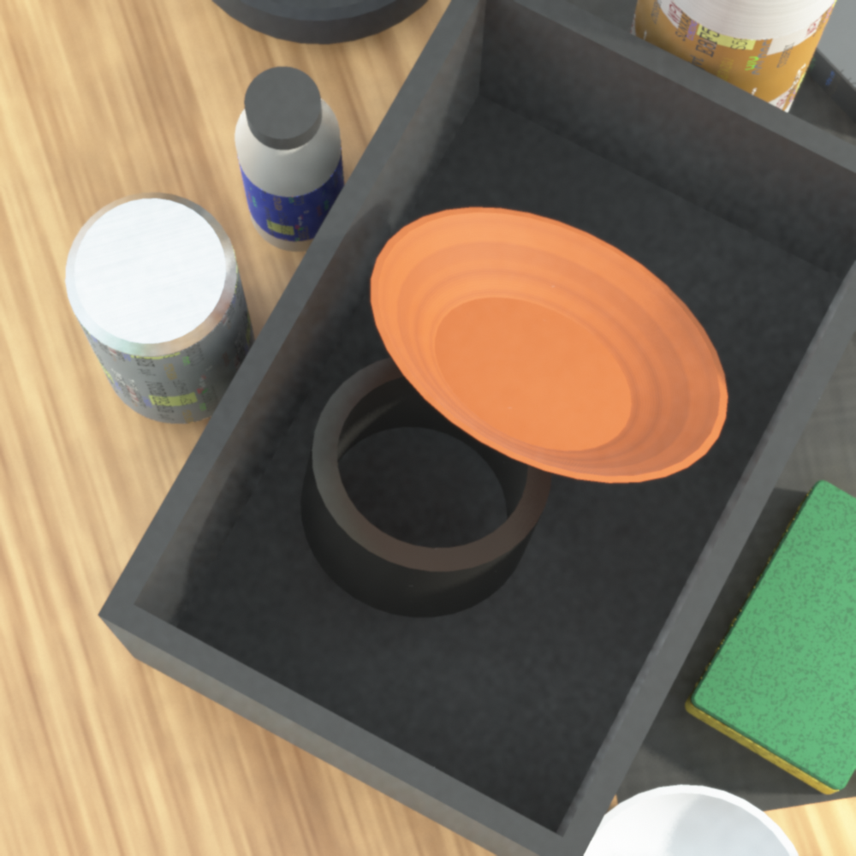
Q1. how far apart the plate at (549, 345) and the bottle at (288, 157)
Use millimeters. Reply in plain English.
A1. The direct distance between the plate at (549, 345) and the bottle at (288, 157) works out to 127 millimeters.

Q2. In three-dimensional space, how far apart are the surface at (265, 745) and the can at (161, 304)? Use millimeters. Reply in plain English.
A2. Taking depth into account, the surface at (265, 745) and the can at (161, 304) are 201 millimeters apart.

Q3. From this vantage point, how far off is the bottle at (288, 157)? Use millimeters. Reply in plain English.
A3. The estimated depth of the bottle at (288, 157) from the camera is 941 millimeters.

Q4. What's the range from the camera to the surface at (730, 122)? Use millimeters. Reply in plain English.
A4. Looking through the camera, the surface at (730, 122) is about 943 millimeters away.

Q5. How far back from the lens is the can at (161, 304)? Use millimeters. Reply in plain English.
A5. The distance from the camera to the can at (161, 304) comes out to 910 millimeters.

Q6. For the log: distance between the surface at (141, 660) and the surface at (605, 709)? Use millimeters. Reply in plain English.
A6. The 3D distance between the surface at (141, 660) and the surface at (605, 709) comes to 195 millimeters.

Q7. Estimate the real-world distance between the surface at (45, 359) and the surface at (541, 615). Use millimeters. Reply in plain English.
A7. distance from the surface at (45, 359) to the surface at (541, 615) is roughly 241 millimeters

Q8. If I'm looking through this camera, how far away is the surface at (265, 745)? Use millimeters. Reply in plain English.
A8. The distance from the camera to the surface at (265, 745) comes out to 994 millimeters.

